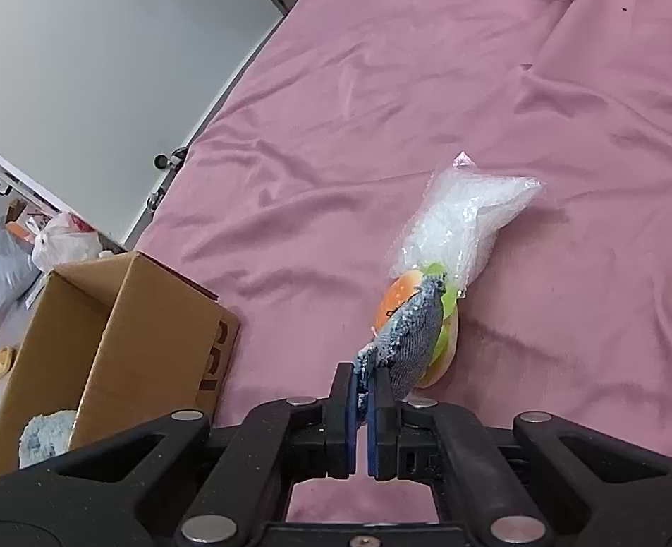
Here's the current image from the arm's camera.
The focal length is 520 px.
Prompt: what is the distance from camera to the spot at x=316, y=89 minus the distance to the spot at x=463, y=437
Response: It's 37.1 centimeters farther away.

Prompt: Find a small grey-blue cloth and give the pixel.
Response: x=410, y=336

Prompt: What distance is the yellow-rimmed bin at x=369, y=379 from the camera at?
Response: There isn't a yellow-rimmed bin in this view.

Prompt: Depth to the spot at x=475, y=229, please.
Response: Estimated at 23.7 centimeters.

